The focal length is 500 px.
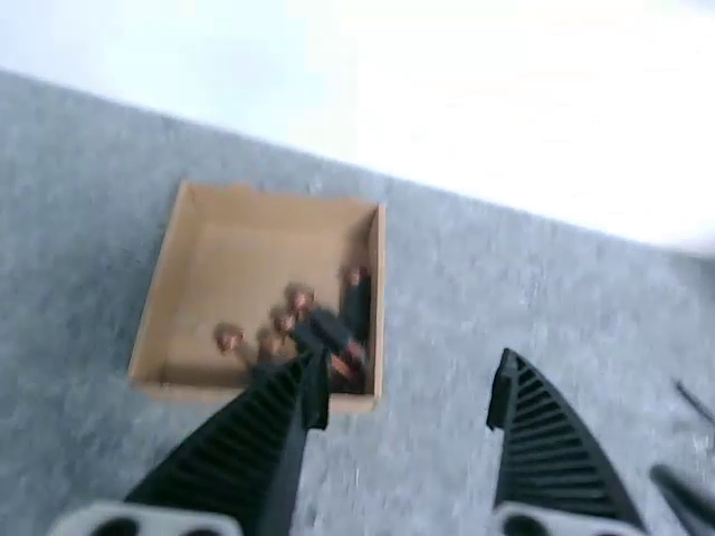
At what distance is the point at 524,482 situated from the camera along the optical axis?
86 millimetres

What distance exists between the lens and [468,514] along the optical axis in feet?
1.088

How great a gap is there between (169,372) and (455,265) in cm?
23.5

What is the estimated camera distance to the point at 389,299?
1.313 feet

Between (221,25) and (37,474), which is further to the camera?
(221,25)

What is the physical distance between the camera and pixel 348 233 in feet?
1.374

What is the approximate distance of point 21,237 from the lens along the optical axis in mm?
387

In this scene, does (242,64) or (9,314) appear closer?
(9,314)

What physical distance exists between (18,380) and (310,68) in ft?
0.986

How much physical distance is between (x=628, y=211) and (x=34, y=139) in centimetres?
51.8

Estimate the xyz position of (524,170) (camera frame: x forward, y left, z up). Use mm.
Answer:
(428, -131, 83)

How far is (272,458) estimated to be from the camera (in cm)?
8.7

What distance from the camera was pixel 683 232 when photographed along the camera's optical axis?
1.473ft

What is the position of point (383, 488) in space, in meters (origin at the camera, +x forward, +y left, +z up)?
(0.332, -0.009, -0.145)

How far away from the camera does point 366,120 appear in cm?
42.0

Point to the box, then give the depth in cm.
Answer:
[213, 233], 40.7 cm

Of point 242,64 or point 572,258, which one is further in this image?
point 572,258

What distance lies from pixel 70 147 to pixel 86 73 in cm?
7.2
